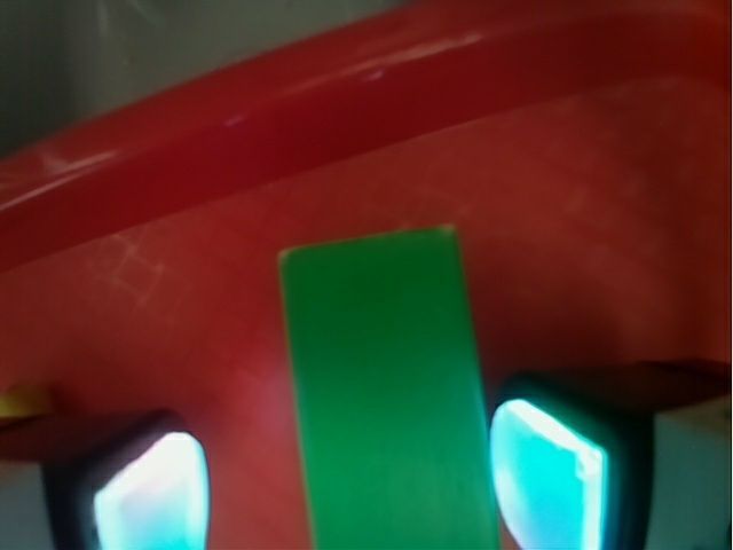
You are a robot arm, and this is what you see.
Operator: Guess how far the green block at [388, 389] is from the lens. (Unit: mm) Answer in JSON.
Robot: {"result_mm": 70}
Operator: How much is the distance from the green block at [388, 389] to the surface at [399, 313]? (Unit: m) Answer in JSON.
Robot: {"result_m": 0.014}
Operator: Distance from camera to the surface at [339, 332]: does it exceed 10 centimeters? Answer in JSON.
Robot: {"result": false}
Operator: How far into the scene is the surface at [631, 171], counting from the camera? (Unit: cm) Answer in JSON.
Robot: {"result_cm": 8.4}
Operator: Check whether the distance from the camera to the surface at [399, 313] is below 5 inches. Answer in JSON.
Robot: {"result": true}
